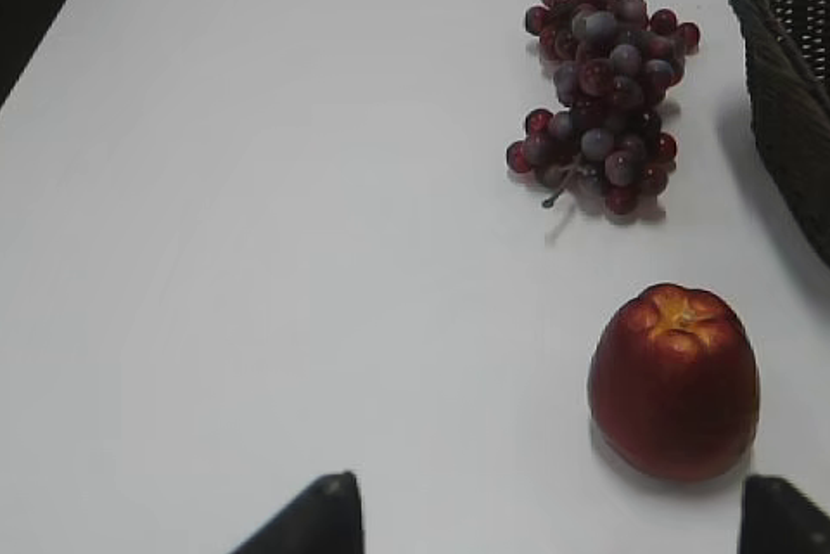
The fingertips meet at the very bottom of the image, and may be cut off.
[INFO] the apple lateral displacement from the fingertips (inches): 2.0 right
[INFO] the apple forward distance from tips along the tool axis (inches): 7.5
